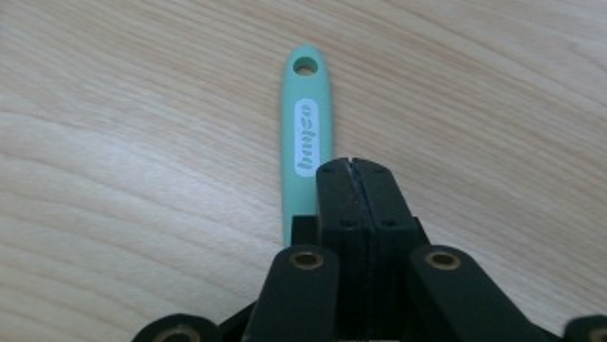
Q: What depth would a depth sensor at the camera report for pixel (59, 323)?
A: 0.108 m
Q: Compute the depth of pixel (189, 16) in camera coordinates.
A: 0.141 m
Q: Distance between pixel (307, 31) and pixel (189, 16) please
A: 0.041 m
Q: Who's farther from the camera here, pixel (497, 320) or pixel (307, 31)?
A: pixel (307, 31)
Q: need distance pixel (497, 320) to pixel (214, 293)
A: 0.075 m
